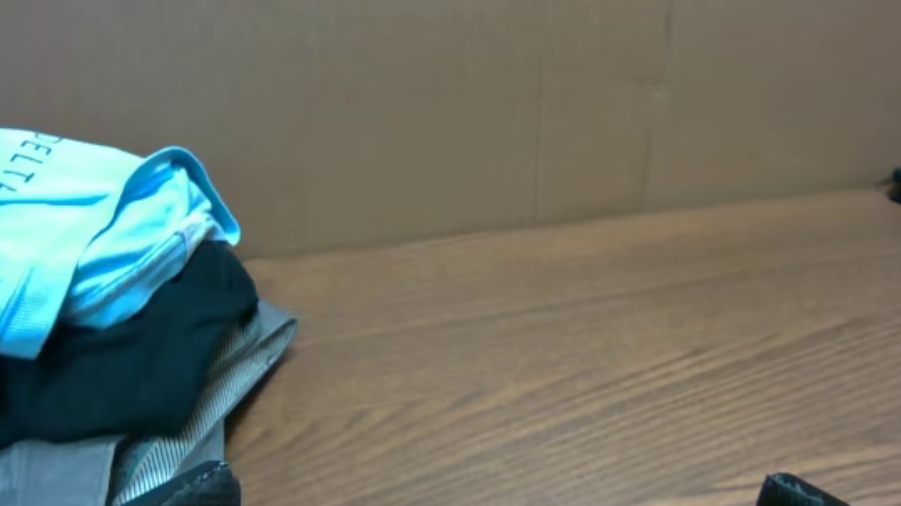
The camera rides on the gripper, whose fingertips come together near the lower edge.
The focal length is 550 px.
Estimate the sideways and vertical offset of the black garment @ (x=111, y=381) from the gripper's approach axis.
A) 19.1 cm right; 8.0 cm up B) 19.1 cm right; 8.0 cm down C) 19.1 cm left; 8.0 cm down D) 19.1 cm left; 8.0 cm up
C
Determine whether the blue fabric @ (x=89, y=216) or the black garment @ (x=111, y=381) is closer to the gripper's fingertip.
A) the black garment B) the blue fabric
A
